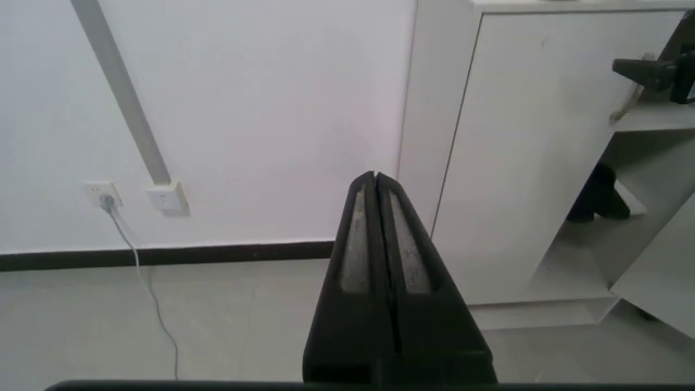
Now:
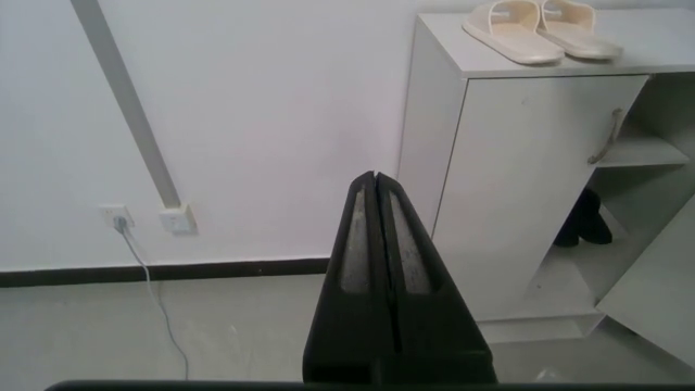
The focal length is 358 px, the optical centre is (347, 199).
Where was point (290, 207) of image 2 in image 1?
[287, 186]
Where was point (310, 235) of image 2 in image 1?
[307, 216]
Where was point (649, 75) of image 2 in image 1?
[686, 12]
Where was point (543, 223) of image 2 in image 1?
[558, 191]
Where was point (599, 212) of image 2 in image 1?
[615, 186]
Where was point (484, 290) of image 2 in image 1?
[493, 269]
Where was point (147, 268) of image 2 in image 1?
[136, 252]
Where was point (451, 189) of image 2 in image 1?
[460, 149]
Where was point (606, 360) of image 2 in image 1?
[620, 347]
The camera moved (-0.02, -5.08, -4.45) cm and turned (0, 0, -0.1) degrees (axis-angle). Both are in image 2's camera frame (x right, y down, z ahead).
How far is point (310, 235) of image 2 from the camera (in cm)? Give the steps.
Match in image 1: (307, 216)
Lens distortion: small
Corrected for the turn = (307, 216) rotated by (0, 0, 0.1) degrees = (307, 216)
Parallax in y = 216 - 235 = -19 px
Pixels from centre = 216 - 199 = 17 px
Depth = (focal length * move down - pixels from centre * move ahead) / parallax = (358 * (-5.08) - 17 * (-4.45)) / (-19) = (-1818.64 - (-75.65)) / (-19) = -1742.99 / (-19) = 91.7 cm
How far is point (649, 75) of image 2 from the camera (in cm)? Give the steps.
Match in image 1: (686, 12)
Lens distortion: small
Corrected for the turn = (686, 12) rotated by (0, 0, 0.1) degrees = (686, 13)
Parallax in y = 13 - 75 = -62 px
Pixels from centre = 13 - 199 = -186 px
Depth = (focal length * move down - pixels from centre * move ahead) / parallax = (358 * (-5.08) - (-186) * (-4.45)) / (-62) = (-1818.64 - 827.7) / (-62) = -2646.34 / (-62) = 42.7 cm
